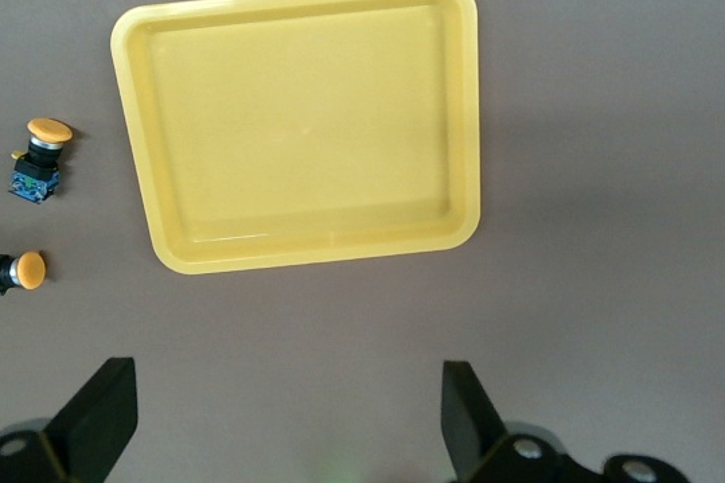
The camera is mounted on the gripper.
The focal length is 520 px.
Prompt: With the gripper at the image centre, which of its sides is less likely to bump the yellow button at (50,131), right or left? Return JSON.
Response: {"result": "right"}

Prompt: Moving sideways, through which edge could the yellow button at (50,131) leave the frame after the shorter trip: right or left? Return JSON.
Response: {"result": "left"}

